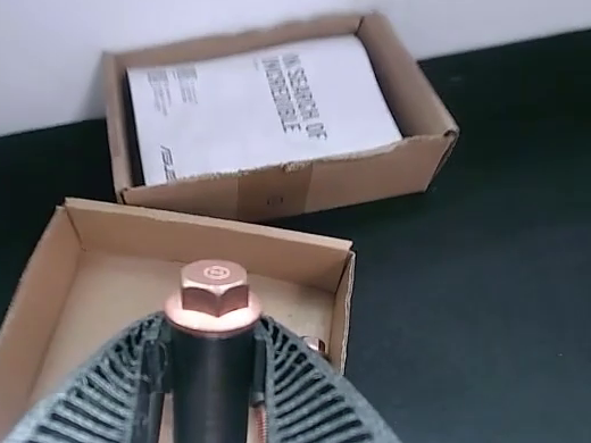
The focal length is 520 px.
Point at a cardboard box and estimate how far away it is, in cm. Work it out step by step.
Location: (399, 168)
Endpoints: (110, 149), (435, 94)
Span in the image = √((435 − 110)² + (149 − 94)²) = 330 px
True span ≈ 18.7 cm
Depth = focal length × true span / span in the image = 520 × 18.7 / 330 = 29.5 cm
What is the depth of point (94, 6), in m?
0.29
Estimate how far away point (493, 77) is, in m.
0.37
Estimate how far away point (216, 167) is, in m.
0.29
